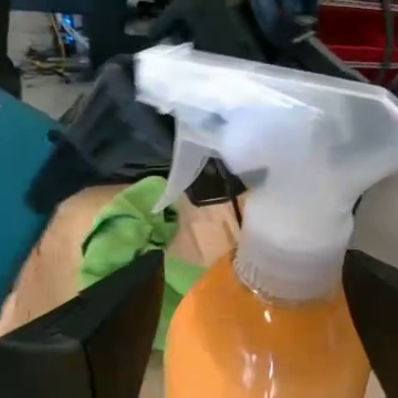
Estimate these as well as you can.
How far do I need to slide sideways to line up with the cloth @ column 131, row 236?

Should be 10.0 centimeters left.

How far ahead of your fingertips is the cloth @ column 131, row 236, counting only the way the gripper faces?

22.5 centimeters.

